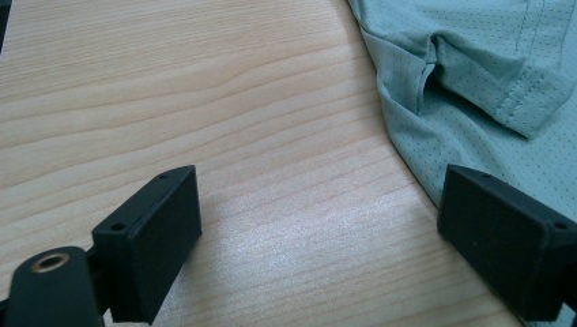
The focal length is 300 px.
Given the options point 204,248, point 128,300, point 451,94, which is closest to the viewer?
point 128,300

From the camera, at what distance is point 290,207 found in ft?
0.345

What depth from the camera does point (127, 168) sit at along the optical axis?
112 millimetres

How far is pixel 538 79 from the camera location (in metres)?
0.109

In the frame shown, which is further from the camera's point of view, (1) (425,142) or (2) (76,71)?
(2) (76,71)

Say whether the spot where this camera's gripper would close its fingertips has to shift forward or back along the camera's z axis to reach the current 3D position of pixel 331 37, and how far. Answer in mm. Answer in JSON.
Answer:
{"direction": "forward", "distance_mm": 32}

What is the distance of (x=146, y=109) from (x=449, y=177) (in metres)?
0.117

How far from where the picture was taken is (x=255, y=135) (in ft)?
0.392

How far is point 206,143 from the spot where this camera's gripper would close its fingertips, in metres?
0.045

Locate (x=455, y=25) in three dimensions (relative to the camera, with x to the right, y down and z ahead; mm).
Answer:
(81, -68, 143)

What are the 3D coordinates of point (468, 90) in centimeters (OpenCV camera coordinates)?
(6.8, -2.8, 11.1)

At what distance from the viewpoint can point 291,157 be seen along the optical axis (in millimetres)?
115

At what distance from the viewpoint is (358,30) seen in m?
0.148

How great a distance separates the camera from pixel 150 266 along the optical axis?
0.063 m

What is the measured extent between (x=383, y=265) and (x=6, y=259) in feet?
0.405

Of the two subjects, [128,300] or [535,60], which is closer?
[128,300]

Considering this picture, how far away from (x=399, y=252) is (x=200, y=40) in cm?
13.0

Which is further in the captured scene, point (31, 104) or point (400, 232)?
point (31, 104)

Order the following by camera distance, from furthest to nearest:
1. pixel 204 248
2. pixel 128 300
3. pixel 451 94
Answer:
pixel 451 94
pixel 204 248
pixel 128 300

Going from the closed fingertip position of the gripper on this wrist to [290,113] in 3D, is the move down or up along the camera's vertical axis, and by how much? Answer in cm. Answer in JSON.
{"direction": "up", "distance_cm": 2.8}

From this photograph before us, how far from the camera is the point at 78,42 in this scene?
145 mm

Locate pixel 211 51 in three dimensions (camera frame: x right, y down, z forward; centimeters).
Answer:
(-3.7, -5.4, 14.1)

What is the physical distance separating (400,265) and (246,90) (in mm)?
92

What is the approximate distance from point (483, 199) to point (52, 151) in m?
0.148

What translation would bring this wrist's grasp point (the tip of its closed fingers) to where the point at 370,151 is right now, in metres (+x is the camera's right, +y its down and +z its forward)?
(0.022, -0.012, 0.002)

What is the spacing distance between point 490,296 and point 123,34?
7.44 inches

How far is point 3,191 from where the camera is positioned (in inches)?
4.24
